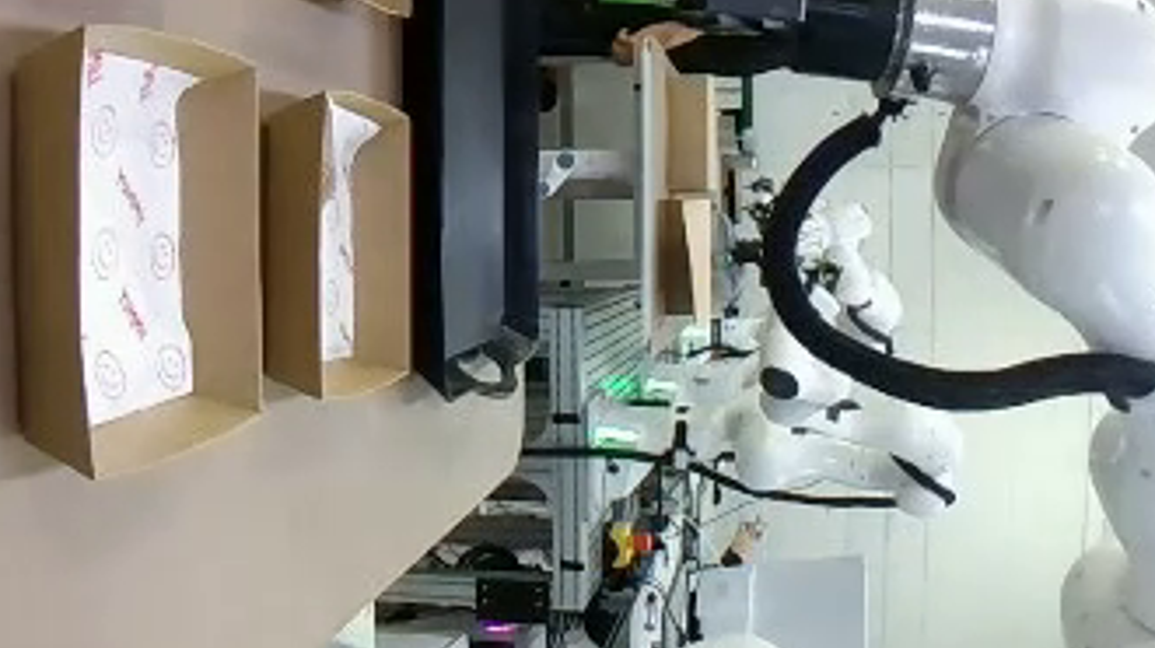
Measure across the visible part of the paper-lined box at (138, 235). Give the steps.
True size ≈ 15.9 cm
Opposite edges: (138, 29), (138, 467)
Size in the image = 467 - 29 = 438 px
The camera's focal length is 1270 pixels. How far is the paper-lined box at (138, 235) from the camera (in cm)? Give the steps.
Distance from the camera = focal length × true size / size in the image = 1270 × 15.9 / 438 = 46.1 cm
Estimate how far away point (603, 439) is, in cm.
269.7
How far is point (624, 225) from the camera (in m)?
3.099
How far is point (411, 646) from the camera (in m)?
2.318
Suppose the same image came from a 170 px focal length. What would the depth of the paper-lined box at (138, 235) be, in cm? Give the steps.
Distance from the camera = focal length × true size / size in the image = 170 × 15.9 / 438 = 6.2 cm
